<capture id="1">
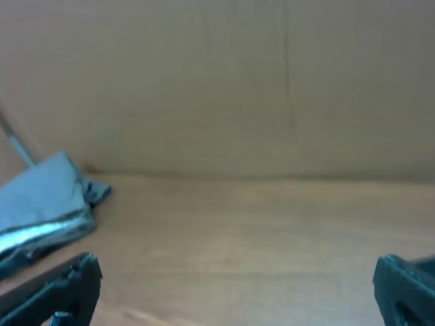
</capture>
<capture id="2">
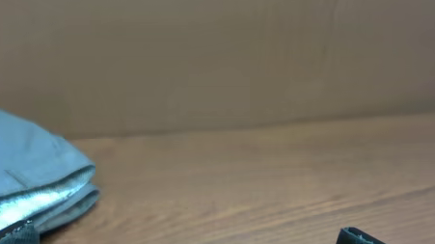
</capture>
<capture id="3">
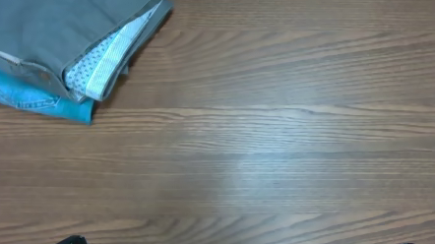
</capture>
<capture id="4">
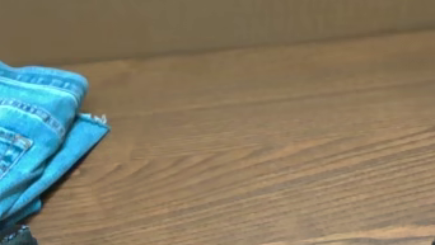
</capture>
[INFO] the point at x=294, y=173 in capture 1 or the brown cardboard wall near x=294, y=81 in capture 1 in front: brown cardboard wall near x=294, y=81 in capture 1
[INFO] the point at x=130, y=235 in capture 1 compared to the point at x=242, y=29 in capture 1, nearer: point at x=242, y=29 in capture 1
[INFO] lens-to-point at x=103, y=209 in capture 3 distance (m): 0.464
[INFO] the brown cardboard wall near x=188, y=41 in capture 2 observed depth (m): 0.566
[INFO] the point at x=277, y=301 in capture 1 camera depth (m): 0.443
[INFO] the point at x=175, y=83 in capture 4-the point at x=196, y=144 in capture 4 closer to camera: point at x=196, y=144 in capture 4
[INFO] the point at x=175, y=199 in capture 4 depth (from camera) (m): 0.356
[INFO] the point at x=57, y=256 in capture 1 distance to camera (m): 0.645
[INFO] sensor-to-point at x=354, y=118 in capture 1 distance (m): 0.558
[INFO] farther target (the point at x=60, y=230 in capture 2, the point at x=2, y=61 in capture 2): point at x=2, y=61 in capture 2
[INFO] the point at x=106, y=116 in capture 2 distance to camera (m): 0.604
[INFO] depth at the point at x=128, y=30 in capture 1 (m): 0.594
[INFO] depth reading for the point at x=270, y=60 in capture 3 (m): 0.500
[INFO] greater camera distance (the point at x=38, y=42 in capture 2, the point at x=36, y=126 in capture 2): point at x=38, y=42 in capture 2
